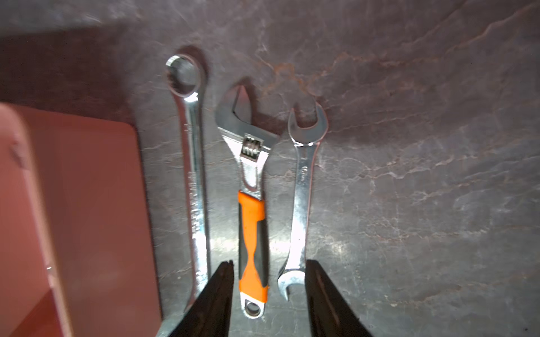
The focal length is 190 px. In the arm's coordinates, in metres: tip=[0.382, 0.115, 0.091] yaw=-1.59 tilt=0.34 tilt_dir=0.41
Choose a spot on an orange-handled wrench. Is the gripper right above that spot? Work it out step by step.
Orange-handled wrench: pixel (253, 227)
Where the gripper would land: (281, 208)
Error right in the picture ≈ -0.024 m
Error up in the picture ≈ -0.013 m
Picture right, in the arm's axes = (cos(yaw), sin(yaw)) = (cos(-1.59), sin(-1.59)) = (-0.019, -1.000)
Picture up, in the arm's axes = (-sin(yaw), cos(yaw)) = (1.000, -0.019)
Move = error right * picture right + error up * picture up = -0.024 * (-0.019, -1.000) + (-0.013) * (1.000, -0.019) = (-0.013, 0.024) m
Goal = tip + move = (0.382, 0.115) + (-0.013, 0.024) = (0.369, 0.139) m
Distance to move = sqrt((-0.013)^2 + 0.024^2) = 0.027 m
Lined up (within 0.02 m)? 0.027 >= 0.02, so no
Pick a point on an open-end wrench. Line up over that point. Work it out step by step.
Open-end wrench: pixel (302, 189)
Where the gripper would land: (281, 208)
Error right in the picture ≈ 0.019 m
Error up in the picture ≈ 0.018 m
Picture right, in the arm's axes = (cos(yaw), sin(yaw)) = (cos(-1.59), sin(-1.59)) = (-0.019, -1.000)
Picture up, in the arm's axes = (-sin(yaw), cos(yaw)) = (1.000, -0.019)
Move = error right * picture right + error up * picture up = 0.019 * (-0.019, -1.000) + 0.018 * (1.000, -0.019) = (0.018, -0.019) m
Goal = tip + move = (0.382, 0.115) + (0.018, -0.019) = (0.400, 0.096) m
Distance to move = sqrt(0.018^2 + (-0.019)^2) = 0.026 m
Lined up before moving (within 0.02 m)? 0.026 >= 0.02, so no
